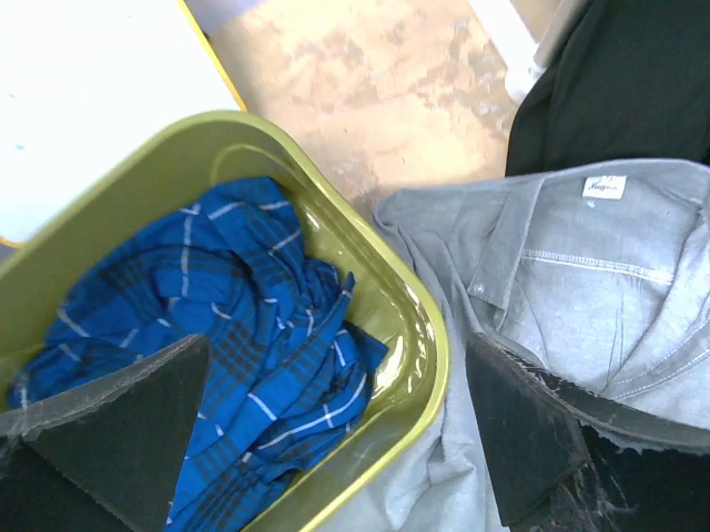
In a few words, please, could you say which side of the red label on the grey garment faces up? The label is white, not red; its printed side faces up.
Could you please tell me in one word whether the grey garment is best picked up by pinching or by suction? Pinching
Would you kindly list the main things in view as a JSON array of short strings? ["green bin", "blue plaid cloth", "grey garment with a white label", "black cloth", "white board-like surface with a yellow edge", "dark gripper fingers"]
Distance between point column 402, row 297 and the blue plaid garment seen at column 223, row 311 please
Reply in plain English. 16.1 cm or so.
Find the depth of point column 69, row 40. Reply in plain English. About 37.6 cm.
For this image, is the camera closer to point column 402, row 45 or not, when compared with point column 484, row 296? no
what is distance of the blue plaid garment seen at column 223, row 311 to the camera
Reply in plain English. Depth: 37.8 cm.
